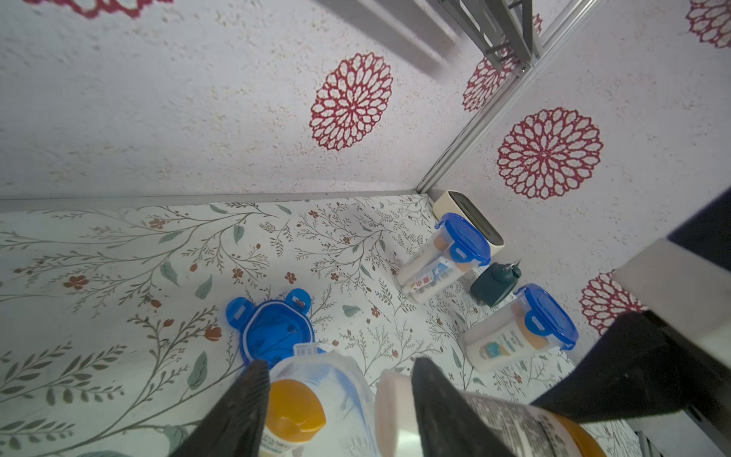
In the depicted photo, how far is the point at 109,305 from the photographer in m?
0.237

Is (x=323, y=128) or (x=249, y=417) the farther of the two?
(x=323, y=128)

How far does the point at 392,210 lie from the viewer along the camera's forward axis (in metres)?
0.618

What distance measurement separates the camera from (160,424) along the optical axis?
206 mm

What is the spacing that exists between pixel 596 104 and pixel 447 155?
0.336 metres

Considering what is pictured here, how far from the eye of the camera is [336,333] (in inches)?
13.16

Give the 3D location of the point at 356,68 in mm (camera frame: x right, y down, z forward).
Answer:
(14, -223, 385)

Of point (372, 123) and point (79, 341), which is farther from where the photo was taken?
point (372, 123)

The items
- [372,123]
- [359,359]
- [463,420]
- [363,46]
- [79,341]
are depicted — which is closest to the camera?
[463,420]

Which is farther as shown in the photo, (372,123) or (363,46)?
(372,123)

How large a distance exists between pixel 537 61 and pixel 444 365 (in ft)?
2.295

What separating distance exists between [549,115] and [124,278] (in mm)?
879

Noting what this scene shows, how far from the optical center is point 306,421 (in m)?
0.158

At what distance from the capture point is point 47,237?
0.811ft

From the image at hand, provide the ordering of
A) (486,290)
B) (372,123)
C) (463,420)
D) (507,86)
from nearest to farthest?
(463,420) → (372,123) → (486,290) → (507,86)

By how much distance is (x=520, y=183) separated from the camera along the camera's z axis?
70.0 centimetres

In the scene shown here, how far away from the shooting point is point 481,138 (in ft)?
2.474

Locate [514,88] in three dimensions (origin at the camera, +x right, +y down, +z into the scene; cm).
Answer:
(43.6, -33.4, 66.4)

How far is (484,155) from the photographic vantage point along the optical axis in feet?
2.488

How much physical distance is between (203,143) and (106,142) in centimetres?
9.2

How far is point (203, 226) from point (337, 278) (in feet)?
0.654

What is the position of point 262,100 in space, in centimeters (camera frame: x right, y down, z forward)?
(-11.1, -15.3, 33.3)

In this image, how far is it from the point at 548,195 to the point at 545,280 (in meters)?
0.213
